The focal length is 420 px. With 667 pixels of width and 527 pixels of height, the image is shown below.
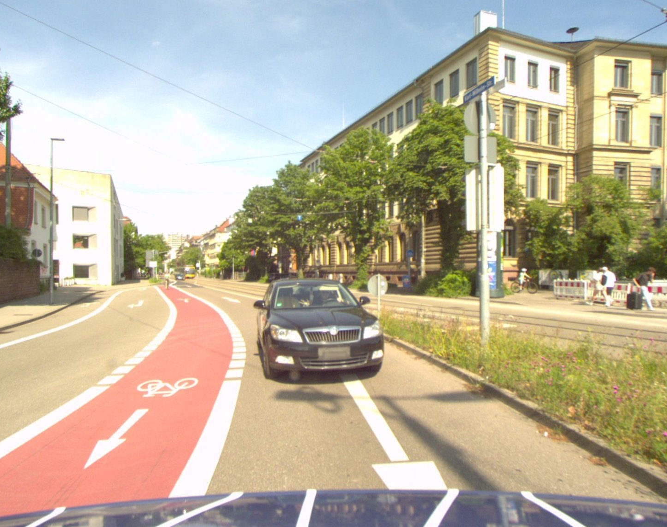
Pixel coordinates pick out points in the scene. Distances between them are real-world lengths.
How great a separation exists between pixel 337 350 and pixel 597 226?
88.2 ft

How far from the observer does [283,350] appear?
565 cm

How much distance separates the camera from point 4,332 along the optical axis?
1267 cm

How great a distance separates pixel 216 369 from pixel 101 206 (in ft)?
166

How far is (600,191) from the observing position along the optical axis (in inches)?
1084

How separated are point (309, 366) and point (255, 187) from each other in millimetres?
65253

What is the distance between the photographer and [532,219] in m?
32.2

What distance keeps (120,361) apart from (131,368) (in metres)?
0.92

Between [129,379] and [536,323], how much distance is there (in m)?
11.9

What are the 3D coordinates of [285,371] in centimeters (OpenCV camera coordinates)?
(-63, 141, 536)

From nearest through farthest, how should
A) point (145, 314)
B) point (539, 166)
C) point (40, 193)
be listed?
point (145, 314) → point (40, 193) → point (539, 166)

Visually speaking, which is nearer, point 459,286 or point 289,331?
point 289,331

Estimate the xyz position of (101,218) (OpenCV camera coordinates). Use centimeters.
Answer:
(-2831, -545, 4974)

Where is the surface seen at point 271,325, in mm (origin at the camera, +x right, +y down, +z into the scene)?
(-947, 942, 6238)

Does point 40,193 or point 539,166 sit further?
point 539,166

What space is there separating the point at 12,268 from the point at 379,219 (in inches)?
1065

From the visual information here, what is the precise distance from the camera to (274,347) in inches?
224

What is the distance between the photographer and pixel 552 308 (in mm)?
19924

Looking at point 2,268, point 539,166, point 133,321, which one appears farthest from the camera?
point 539,166

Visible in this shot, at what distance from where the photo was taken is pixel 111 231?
165ft

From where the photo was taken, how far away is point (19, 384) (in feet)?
21.2

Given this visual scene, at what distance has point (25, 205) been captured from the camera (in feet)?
92.1

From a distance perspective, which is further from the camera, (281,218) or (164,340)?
(281,218)
